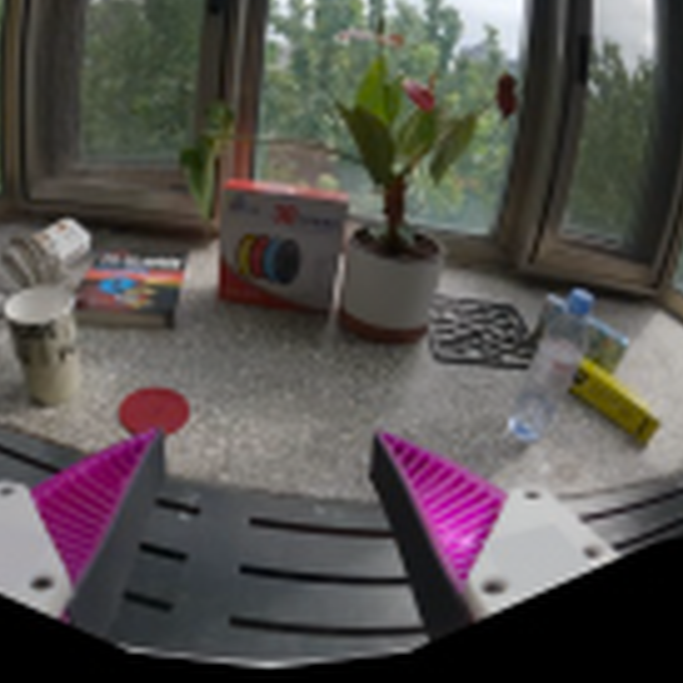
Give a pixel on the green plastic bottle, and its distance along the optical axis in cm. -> I don't see the green plastic bottle anywhere in the frame.
